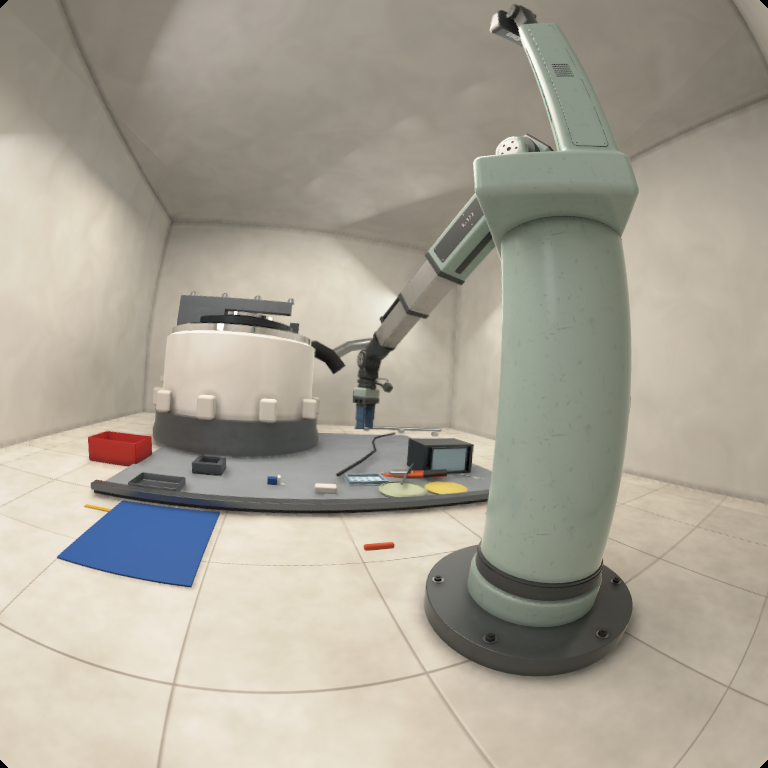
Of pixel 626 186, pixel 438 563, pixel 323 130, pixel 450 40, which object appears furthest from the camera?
pixel 323 130

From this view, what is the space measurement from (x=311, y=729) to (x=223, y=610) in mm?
318

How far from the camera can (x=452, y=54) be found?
1.055 meters

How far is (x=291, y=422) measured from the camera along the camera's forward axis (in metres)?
1.869

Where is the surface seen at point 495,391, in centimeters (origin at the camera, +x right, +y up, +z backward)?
(114.2, -7.7, -318.4)

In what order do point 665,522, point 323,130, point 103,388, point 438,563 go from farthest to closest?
point 103,388 → point 323,130 → point 665,522 → point 438,563

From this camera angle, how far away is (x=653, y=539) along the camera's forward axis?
74.5 centimetres

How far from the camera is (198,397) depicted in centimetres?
154.5

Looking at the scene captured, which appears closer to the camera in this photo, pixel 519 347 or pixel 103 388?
pixel 519 347

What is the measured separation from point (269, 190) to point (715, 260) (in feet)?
11.580

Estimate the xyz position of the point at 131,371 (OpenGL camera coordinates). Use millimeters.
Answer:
(-2541, 126, -2567)

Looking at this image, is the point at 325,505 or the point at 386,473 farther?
the point at 386,473

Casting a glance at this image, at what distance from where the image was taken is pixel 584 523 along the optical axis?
0.432m

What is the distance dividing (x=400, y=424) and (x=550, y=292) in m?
3.419

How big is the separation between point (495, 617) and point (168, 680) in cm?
57.1

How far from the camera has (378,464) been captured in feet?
5.935

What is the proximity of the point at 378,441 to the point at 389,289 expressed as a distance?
6.514 feet

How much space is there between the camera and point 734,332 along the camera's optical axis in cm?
97.9

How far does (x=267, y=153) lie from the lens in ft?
6.579

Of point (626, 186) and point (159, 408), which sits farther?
point (159, 408)

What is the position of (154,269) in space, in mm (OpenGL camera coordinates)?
(-2532, 1263, -2792)

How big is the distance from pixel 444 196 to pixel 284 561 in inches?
118.06

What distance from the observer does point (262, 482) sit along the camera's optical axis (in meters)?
1.274
